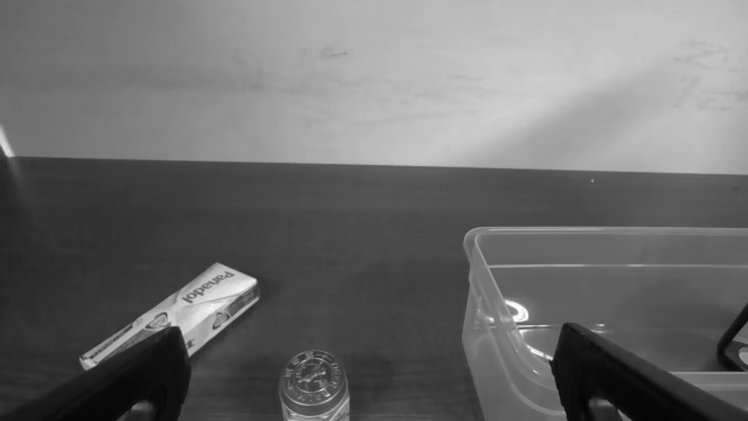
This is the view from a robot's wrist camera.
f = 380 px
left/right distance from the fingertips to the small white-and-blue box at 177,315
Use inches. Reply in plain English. 6.0 in left to line up with the small white-and-blue box at 177,315.
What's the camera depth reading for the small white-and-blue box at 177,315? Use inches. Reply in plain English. Approximately 11.4 in.
